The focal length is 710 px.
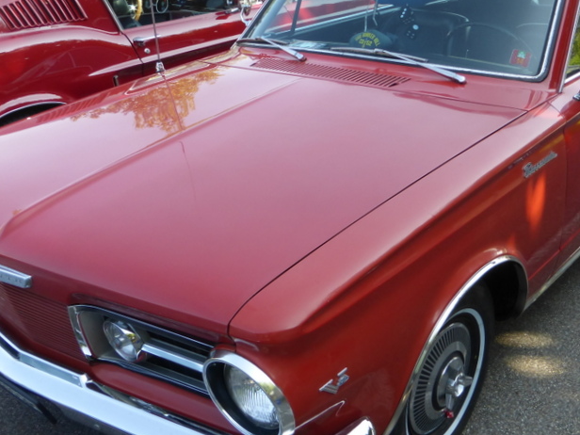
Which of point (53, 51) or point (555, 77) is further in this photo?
point (53, 51)

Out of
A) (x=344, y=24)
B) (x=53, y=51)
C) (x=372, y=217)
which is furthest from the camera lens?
(x=53, y=51)

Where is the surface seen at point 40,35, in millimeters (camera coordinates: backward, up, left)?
(-4332, 1079, 1474)

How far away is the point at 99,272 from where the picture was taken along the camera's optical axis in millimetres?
1914

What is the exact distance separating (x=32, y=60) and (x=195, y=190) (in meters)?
2.52

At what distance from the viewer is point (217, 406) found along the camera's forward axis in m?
1.78

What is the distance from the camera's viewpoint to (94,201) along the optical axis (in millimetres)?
2176

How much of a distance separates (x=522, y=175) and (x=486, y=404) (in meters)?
0.92

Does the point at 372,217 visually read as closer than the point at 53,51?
Yes

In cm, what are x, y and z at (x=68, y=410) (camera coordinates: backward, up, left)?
(-205, -54, 62)

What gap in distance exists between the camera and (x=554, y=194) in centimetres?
259

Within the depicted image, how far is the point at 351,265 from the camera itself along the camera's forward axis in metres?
1.81

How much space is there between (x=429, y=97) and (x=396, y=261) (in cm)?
99

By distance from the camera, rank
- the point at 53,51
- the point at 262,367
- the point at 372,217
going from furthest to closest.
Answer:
the point at 53,51
the point at 372,217
the point at 262,367

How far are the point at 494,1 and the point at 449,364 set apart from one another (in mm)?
1508

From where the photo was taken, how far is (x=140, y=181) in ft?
7.42

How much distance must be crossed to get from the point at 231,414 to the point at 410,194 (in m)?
0.81

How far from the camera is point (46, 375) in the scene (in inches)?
84.8

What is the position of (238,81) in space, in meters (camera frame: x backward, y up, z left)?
(-3.05, 0.58, 0.22)

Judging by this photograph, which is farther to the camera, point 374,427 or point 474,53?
point 474,53

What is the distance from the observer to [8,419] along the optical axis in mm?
2798

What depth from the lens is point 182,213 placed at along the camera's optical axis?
2079 millimetres

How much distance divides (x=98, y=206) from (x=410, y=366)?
1.02 meters
